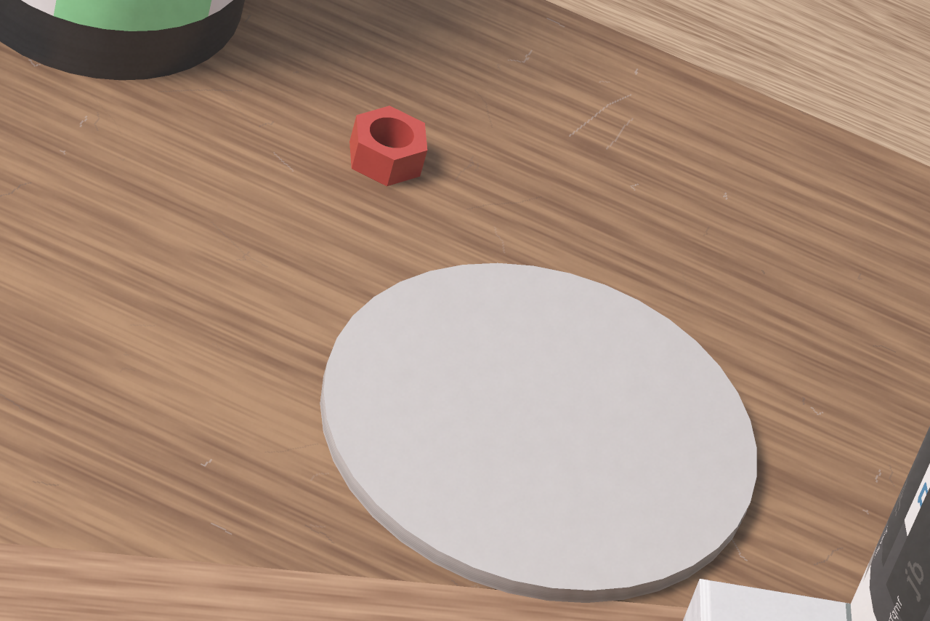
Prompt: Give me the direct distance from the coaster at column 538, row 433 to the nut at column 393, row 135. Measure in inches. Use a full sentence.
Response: The nut at column 393, row 135 lies at a distance from the coaster at column 538, row 433 of about 3.7 inches.

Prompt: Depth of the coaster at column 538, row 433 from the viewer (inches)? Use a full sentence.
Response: The coaster at column 538, row 433 lies at roughly 29.9 inches from the camera.

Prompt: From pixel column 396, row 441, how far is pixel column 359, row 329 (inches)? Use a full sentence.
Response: The Euclidean distance from pixel column 396, row 441 to pixel column 359, row 329 measures 1.3 inches.

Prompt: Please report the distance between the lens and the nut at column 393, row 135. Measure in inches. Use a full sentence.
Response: The range from the camera to the nut at column 393, row 135 is 32.3 inches.

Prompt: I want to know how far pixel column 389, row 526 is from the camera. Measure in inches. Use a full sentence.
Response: The depth of pixel column 389, row 526 is 29.0 inches.

